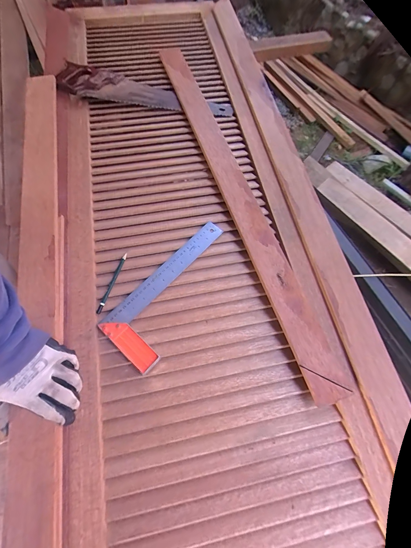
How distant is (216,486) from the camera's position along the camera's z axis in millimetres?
374

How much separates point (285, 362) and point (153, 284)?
0.909ft

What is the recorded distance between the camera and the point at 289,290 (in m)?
0.47

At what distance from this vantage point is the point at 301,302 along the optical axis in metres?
0.46

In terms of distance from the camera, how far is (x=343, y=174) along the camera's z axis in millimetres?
1814

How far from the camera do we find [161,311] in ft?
1.53

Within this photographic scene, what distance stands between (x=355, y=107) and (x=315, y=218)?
213.5cm

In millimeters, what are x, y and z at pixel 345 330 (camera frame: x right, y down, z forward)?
(249, 100, 447)

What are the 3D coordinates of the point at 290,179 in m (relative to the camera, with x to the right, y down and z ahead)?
(0.188, -0.208, 0.557)

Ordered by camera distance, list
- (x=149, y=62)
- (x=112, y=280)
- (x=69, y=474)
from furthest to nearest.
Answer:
(x=149, y=62), (x=112, y=280), (x=69, y=474)

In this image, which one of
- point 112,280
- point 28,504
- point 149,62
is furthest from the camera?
point 149,62

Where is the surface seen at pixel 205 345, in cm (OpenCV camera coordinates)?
(0.0, 12.7, 44.9)

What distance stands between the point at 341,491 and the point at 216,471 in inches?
7.38

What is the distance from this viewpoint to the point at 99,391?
41.2 centimetres

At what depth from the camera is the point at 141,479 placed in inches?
14.73

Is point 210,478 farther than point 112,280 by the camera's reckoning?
No

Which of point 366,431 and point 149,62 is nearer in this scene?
point 366,431

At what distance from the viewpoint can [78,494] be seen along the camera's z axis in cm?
35.5

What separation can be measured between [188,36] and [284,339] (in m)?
0.91

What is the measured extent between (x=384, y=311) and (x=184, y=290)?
1.31 meters

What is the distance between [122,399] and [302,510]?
311 mm

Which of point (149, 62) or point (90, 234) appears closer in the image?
point (90, 234)

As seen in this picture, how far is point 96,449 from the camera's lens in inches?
14.89
